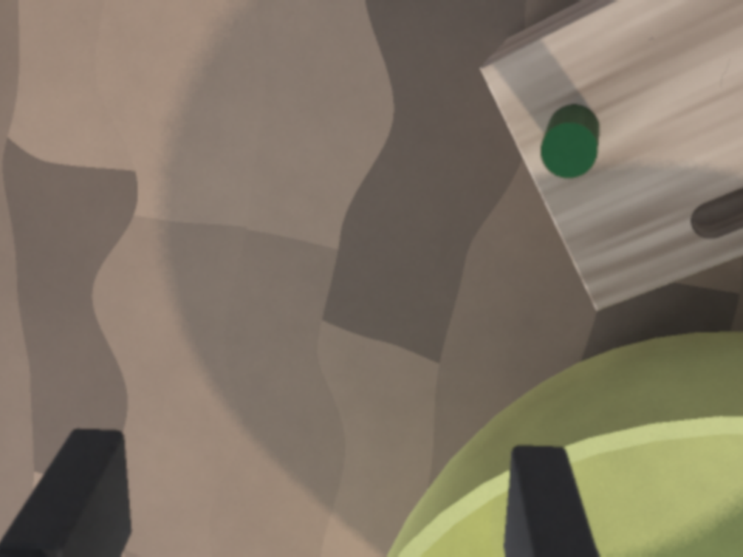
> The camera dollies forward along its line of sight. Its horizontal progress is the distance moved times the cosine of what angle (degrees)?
66
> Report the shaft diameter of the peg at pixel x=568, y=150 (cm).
1.3
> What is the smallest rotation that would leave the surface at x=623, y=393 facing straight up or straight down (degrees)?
85
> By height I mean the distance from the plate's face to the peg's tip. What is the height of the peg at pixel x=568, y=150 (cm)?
2.4
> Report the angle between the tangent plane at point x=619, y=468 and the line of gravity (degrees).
90
